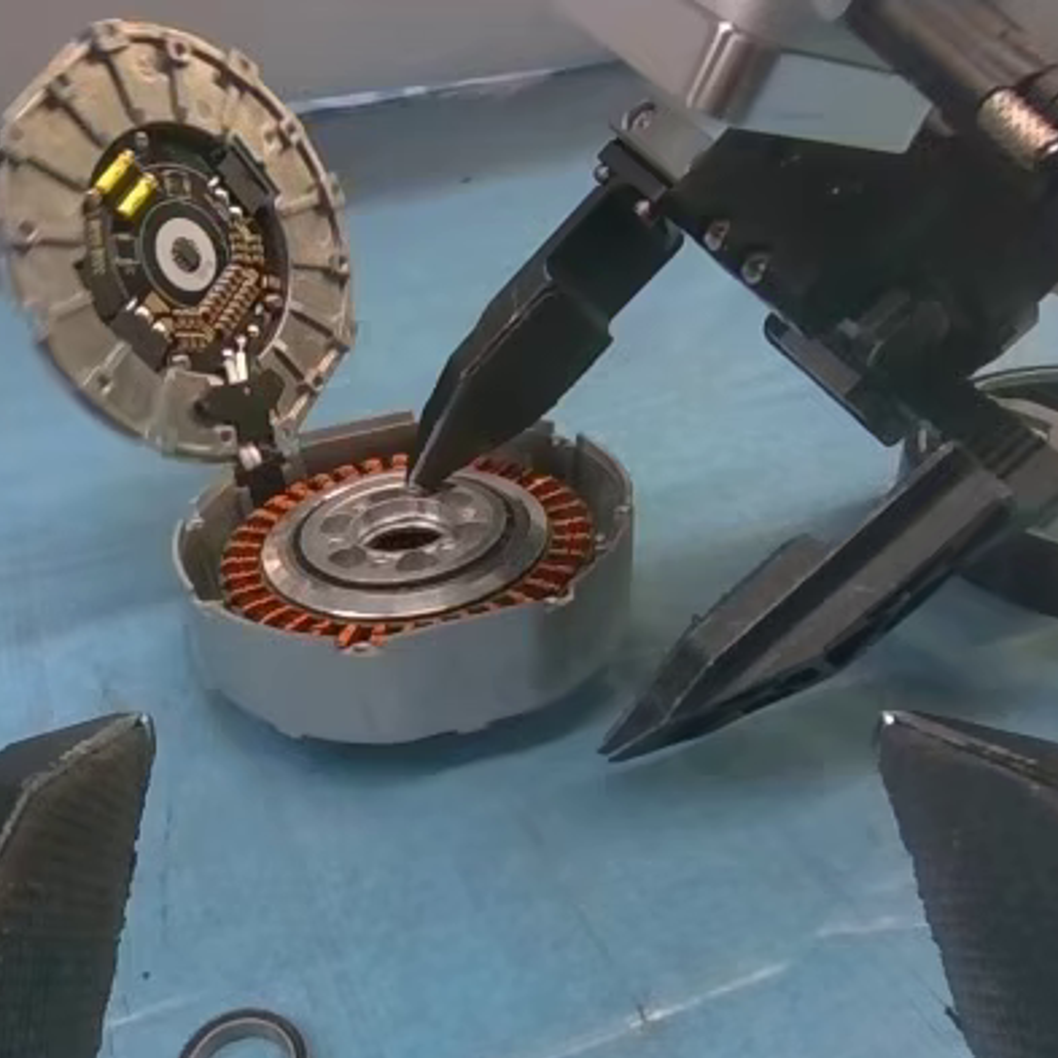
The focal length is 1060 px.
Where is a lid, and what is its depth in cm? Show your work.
Pixel: (162, 200)
Edges: (41, 74), (308, 408)
Apparent size = √((308 − 41)² + (408 − 74)²) = 428 px
True size ≈ 8.9 cm
Depth = focal length × true size / apparent size = 1060 × 8.9 / 428 = 22.0 cm
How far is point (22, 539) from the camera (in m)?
0.29
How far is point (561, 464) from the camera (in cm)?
23.3
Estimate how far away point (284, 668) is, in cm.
20.0
